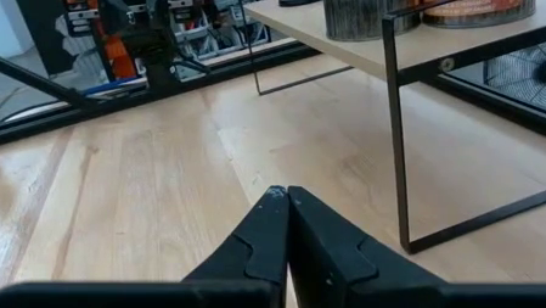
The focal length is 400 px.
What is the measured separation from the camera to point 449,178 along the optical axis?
0.38m

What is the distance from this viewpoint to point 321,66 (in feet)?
2.37

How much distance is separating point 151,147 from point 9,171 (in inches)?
9.43

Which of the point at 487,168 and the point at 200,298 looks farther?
the point at 487,168

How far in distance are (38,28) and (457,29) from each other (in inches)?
186.30

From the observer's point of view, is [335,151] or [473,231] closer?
[473,231]

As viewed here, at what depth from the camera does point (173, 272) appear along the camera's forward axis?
33.5 cm

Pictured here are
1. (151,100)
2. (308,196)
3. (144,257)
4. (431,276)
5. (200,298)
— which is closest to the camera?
(200,298)

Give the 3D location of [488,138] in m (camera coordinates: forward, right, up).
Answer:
(0.424, 0.223, 0.017)

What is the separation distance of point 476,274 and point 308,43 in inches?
9.12

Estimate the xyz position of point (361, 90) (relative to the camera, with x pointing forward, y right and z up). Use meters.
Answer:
(0.593, 0.131, 0.095)

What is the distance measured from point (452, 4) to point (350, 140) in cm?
21.0

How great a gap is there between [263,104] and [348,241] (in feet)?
1.82

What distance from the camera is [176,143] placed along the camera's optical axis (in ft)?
1.82

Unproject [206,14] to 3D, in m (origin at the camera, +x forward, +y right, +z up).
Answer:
(2.401, -0.422, 0.877)

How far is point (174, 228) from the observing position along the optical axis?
1.271ft

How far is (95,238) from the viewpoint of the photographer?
396 millimetres

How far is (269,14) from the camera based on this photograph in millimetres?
491

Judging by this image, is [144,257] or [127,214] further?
[127,214]

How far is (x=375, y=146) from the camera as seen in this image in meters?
0.45

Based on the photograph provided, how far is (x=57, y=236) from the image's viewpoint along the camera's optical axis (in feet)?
1.34

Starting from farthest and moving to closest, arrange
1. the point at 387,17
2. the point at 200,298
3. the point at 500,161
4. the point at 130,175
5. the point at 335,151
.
the point at 130,175 > the point at 335,151 > the point at 500,161 > the point at 387,17 > the point at 200,298

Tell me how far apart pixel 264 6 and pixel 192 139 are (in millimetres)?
213
